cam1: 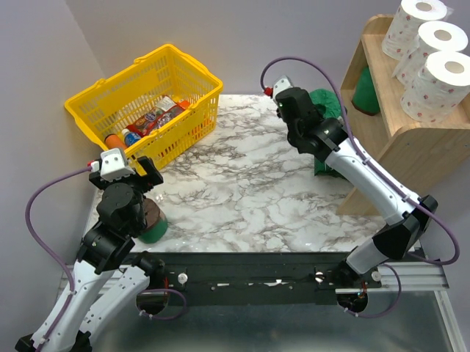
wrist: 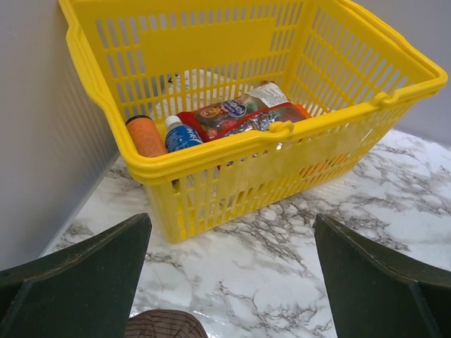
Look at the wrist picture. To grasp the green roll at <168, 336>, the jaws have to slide left.
